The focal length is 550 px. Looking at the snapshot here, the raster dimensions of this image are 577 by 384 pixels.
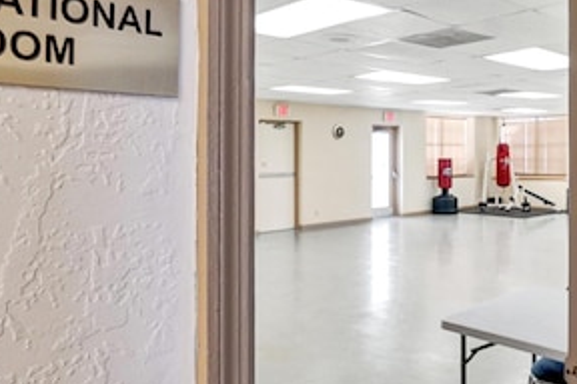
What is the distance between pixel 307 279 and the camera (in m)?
6.69

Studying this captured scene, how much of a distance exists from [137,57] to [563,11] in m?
3.81

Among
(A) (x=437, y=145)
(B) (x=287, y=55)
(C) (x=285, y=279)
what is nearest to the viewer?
(B) (x=287, y=55)

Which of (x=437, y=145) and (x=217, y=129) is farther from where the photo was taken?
(x=437, y=145)

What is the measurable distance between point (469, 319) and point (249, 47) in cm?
226

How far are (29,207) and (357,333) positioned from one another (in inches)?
173

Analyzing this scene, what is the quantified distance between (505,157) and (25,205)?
13605 mm

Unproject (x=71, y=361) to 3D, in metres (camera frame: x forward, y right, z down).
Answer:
(0.58, -0.21, 0.17)

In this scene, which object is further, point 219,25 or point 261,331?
point 261,331

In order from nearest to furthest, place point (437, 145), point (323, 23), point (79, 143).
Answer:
point (79, 143), point (323, 23), point (437, 145)

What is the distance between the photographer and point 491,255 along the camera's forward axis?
761 centimetres

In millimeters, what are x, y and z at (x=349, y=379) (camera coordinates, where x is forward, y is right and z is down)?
(3792, 445, 1283)

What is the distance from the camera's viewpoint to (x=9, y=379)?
1.81 ft

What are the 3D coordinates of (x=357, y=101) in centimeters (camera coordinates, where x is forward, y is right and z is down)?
(1018, 135, -171)

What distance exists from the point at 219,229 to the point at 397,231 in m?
9.86

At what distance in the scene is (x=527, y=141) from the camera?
13593 mm

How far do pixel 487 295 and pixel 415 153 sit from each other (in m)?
7.40

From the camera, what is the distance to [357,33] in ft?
14.4

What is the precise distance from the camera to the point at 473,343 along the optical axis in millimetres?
4598

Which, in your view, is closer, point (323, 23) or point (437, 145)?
point (323, 23)

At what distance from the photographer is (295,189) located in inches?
421

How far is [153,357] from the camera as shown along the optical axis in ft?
2.07

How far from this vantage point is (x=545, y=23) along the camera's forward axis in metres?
3.90
